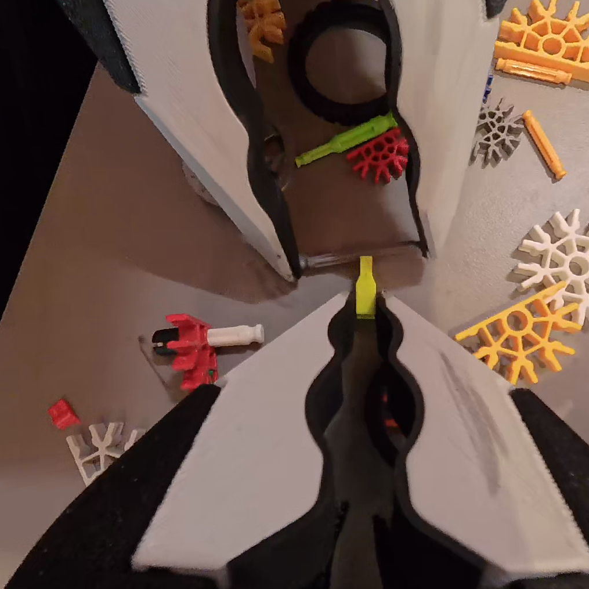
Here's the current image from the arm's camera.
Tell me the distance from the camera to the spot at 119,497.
~74 millimeters
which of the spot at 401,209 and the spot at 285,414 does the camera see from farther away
The spot at 401,209
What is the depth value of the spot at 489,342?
~132 millimeters
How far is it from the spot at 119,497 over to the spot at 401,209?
~122 millimeters
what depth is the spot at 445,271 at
~151 millimeters
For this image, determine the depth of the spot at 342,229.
~162 millimeters
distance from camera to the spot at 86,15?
~112 millimeters
